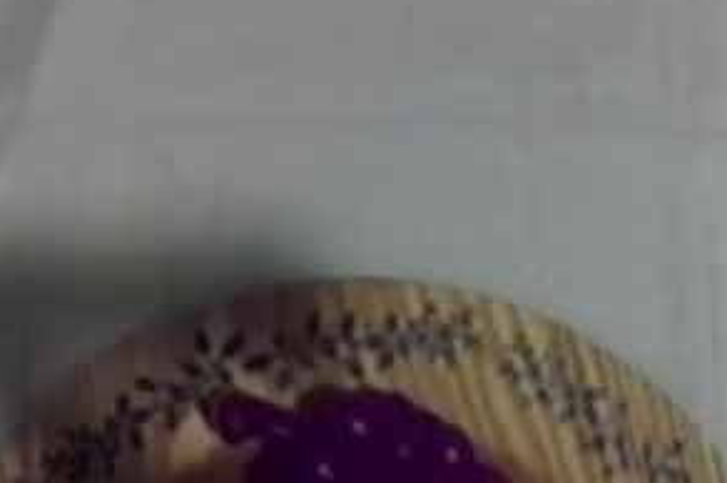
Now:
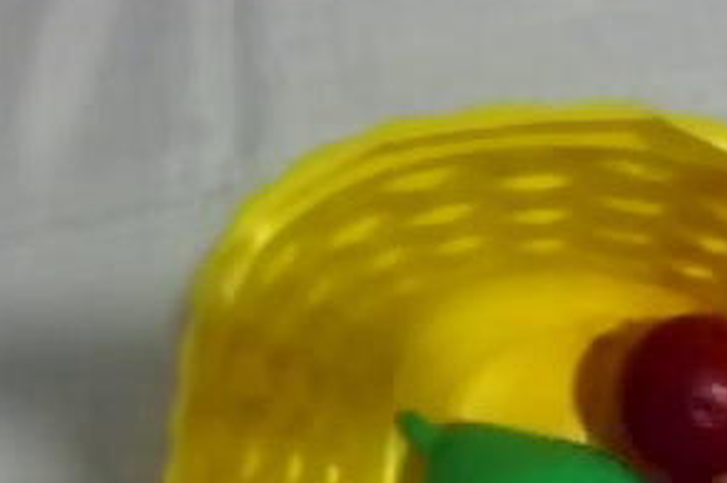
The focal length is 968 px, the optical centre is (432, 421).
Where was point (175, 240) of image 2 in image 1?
out of view
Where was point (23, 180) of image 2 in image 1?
out of view
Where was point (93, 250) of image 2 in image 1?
out of view
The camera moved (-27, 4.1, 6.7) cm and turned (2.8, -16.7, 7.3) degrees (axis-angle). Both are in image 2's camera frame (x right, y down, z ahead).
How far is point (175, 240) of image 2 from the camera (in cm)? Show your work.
In image 1: out of view, so can't triangulate
Depth by eye ≈ 33.6 cm
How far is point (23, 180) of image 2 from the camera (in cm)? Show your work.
In image 1: out of view, so can't triangulate
Depth by eye ≈ 34.6 cm
